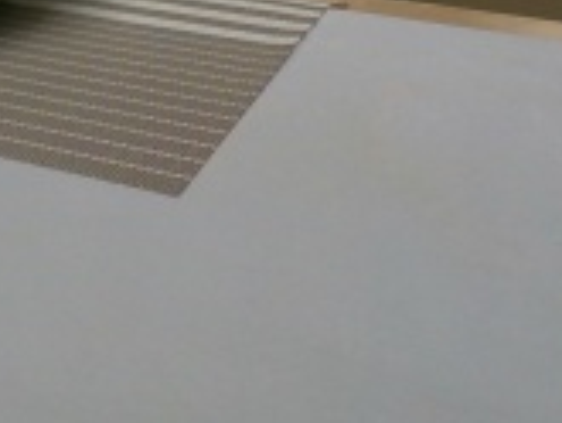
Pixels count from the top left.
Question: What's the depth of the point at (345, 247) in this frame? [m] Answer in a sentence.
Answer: The distance from the camera to the point at (345, 247) is 0.229 metres.

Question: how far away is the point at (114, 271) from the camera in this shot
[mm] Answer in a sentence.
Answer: The distance between the lens and the point at (114, 271) is 210 millimetres.

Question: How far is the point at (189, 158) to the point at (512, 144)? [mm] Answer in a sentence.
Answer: distance from the point at (189, 158) to the point at (512, 144) is roughly 120 millimetres

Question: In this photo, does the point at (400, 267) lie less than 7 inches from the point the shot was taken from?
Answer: No

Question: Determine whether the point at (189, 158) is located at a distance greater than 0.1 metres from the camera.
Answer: Yes

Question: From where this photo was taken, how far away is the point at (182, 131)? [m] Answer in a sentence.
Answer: Looking through the camera, the point at (182, 131) is about 0.279 metres away.

